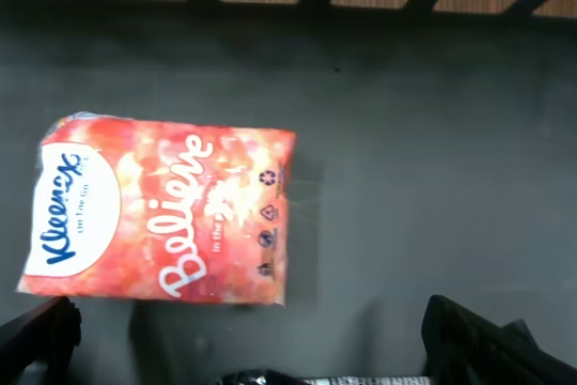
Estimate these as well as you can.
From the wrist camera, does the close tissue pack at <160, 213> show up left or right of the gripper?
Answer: Left
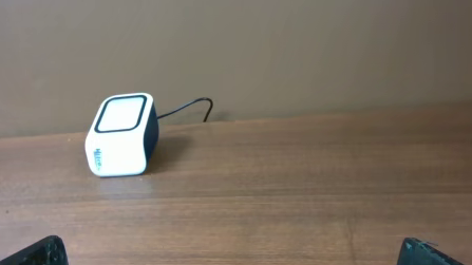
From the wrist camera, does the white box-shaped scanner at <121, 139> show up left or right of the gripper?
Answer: Left
